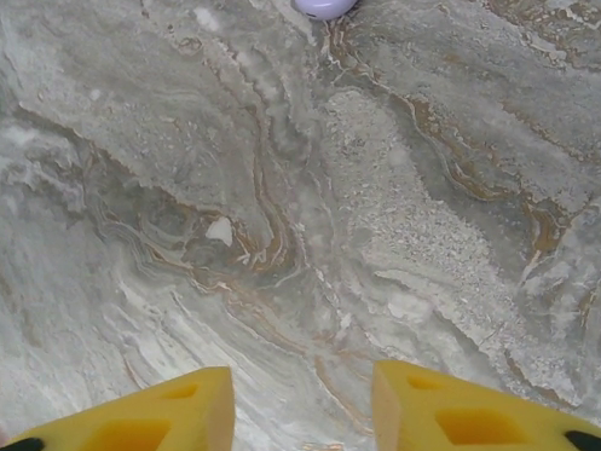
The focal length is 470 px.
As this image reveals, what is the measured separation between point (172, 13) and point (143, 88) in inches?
2.79

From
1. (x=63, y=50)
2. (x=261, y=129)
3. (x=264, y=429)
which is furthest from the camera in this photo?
(x=63, y=50)

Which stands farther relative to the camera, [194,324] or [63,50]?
[63,50]

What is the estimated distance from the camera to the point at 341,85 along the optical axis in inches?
12.63

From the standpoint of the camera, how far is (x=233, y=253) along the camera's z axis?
31.6cm

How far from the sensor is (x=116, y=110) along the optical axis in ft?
1.248

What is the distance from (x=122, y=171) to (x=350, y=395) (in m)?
0.235

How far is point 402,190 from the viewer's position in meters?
0.290

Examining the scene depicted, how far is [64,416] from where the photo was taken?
0.327 m

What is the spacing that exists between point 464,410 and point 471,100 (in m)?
0.255

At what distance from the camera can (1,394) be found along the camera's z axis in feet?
1.138

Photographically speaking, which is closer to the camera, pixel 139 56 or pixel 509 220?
pixel 509 220

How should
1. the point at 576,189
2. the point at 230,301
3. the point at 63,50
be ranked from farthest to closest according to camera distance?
the point at 63,50 → the point at 230,301 → the point at 576,189

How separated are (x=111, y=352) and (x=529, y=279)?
269mm

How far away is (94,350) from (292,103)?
0.221 meters

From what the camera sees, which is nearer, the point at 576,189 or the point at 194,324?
the point at 576,189

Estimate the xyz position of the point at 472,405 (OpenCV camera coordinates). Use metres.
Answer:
(0.026, 0.027, 0.072)

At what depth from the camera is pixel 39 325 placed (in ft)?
1.155

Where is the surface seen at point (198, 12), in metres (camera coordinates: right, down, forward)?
(-0.083, -0.175, 0.379)

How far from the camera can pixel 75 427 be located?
0.069m

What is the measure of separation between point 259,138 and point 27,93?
9.60 inches

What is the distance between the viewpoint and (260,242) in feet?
1.023

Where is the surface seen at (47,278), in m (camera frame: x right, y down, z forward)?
(-0.194, 0.041, 0.360)
